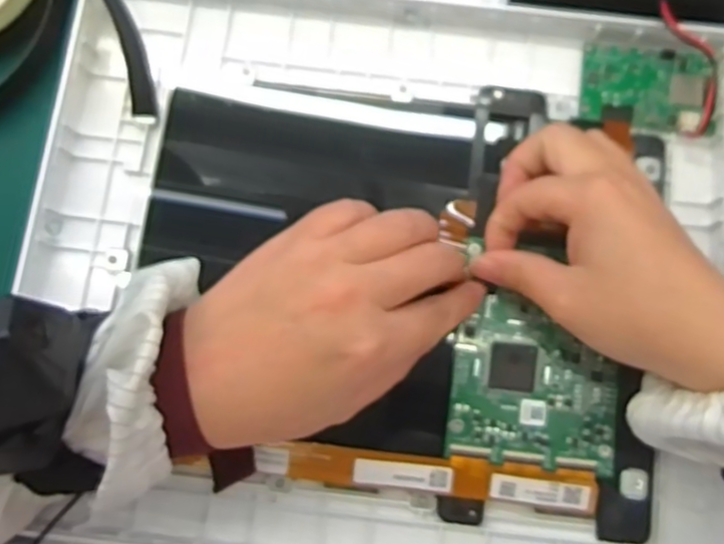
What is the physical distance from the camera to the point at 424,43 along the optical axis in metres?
0.306

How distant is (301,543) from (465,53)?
0.233 metres

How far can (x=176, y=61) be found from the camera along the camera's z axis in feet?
1.021

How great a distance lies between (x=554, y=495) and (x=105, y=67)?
28.7 centimetres

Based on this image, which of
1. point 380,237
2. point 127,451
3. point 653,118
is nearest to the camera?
point 127,451

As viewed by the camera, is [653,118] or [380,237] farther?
[653,118]

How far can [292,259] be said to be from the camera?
0.236 meters

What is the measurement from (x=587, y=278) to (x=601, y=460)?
0.085 metres

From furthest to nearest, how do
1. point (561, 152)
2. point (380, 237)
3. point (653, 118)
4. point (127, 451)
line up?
point (653, 118), point (561, 152), point (380, 237), point (127, 451)

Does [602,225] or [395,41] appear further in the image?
[395,41]

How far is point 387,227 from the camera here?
235mm

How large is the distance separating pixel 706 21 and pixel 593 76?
56 millimetres

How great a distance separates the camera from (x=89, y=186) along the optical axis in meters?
0.308

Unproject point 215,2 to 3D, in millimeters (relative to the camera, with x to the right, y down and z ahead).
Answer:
(-70, -129, 315)

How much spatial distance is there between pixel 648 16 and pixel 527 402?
0.186 m

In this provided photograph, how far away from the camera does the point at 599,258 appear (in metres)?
0.222

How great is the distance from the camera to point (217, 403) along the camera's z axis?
227 mm

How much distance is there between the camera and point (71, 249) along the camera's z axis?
0.996ft

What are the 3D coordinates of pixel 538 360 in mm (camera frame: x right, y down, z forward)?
(76, 38, 269)

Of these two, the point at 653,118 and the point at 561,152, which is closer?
the point at 561,152

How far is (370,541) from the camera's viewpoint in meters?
0.272

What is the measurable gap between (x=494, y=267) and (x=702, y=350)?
88mm

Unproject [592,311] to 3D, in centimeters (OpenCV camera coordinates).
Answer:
(8.2, 1.4, 22.1)
